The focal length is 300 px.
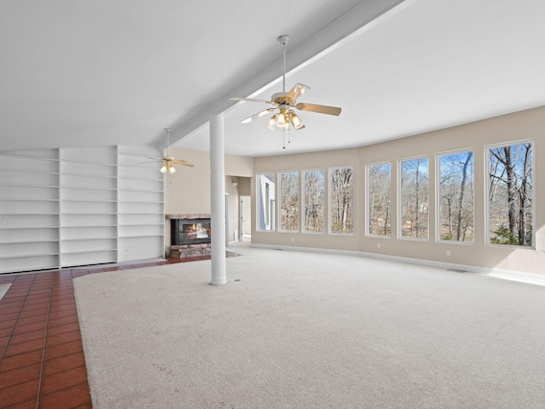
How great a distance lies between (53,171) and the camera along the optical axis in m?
7.01

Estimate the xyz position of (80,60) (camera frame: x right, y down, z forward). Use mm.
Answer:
(-1842, -1383, 2988)

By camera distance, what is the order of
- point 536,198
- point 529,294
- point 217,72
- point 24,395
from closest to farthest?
point 24,395
point 217,72
point 529,294
point 536,198

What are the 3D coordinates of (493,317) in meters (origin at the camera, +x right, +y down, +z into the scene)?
(2.69, 1.38, 3.62)

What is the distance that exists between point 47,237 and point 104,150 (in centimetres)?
231

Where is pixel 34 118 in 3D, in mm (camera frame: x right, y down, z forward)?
(-3471, -1256, 4542)

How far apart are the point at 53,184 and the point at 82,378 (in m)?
5.96

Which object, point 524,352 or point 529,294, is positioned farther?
point 529,294

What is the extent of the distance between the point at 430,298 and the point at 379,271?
6.16 ft

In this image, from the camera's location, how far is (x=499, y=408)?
77.6 inches

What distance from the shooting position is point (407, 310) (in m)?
3.87

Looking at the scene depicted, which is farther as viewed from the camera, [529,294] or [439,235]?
[439,235]

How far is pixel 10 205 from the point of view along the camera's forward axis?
6.52m

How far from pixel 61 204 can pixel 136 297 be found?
3.86 m

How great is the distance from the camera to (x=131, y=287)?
513 cm

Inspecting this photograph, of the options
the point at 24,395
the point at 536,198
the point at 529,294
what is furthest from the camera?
the point at 536,198

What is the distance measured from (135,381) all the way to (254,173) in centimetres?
850

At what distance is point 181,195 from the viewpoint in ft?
29.1

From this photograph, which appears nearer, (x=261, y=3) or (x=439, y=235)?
(x=261, y=3)

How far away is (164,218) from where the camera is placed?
27.6 feet

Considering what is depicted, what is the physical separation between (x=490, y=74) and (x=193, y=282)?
5538mm

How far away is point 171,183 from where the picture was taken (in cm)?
871

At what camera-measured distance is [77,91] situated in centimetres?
373
